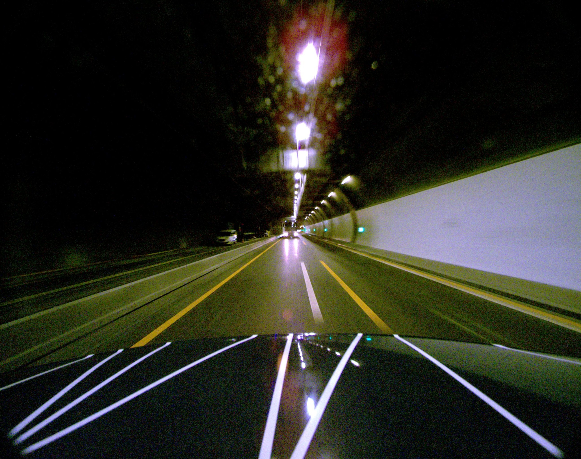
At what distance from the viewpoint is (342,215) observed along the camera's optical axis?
24.0 metres

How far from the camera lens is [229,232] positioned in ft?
79.8

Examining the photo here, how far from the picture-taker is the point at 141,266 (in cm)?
1057

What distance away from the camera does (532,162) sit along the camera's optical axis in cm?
489

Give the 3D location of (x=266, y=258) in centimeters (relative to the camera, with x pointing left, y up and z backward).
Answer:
(153, -159, -1232)

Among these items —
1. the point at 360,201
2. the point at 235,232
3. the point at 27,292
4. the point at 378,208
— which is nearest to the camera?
the point at 27,292

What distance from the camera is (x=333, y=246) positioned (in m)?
19.0

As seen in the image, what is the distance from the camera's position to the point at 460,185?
697 centimetres

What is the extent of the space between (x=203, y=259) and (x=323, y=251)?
8066mm

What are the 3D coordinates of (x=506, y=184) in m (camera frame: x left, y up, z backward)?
(-5.88, 1.28, -5.57)

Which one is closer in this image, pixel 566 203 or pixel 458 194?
pixel 566 203

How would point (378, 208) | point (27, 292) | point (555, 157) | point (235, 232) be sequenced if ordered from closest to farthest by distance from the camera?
1. point (555, 157)
2. point (27, 292)
3. point (378, 208)
4. point (235, 232)

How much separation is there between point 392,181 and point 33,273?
16.6 meters

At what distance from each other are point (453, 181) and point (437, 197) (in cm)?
109

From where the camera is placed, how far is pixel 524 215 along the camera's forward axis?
17.3 ft

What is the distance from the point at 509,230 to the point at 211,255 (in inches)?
589

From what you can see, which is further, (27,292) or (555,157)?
(27,292)

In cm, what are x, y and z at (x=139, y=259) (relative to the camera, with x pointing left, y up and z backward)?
(968, -178, -1300)

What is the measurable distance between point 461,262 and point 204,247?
66.9 feet

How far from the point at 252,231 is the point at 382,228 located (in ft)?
103

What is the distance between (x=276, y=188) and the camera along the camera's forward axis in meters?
31.5

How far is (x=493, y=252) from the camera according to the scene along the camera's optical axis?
605 cm

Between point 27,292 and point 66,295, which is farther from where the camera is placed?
point 27,292
